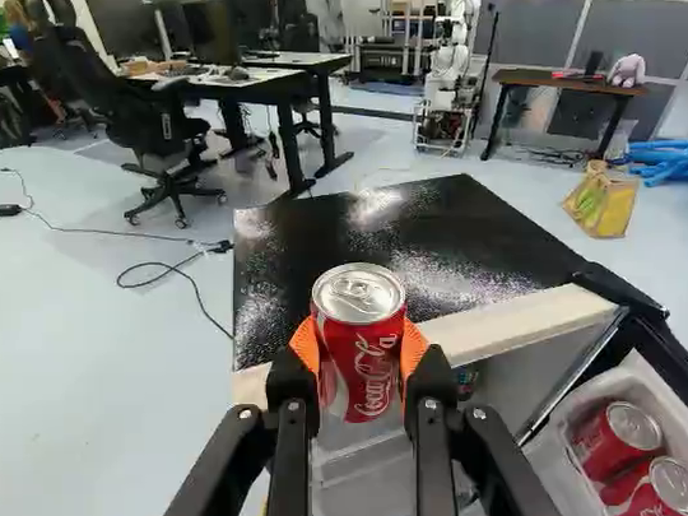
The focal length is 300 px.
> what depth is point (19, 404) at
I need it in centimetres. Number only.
110.6
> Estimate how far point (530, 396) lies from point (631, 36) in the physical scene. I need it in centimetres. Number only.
343.2
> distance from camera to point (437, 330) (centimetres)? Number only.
31.7
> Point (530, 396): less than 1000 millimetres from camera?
Yes.
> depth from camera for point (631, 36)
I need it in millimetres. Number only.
2392
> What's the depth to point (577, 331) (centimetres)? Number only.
37.4
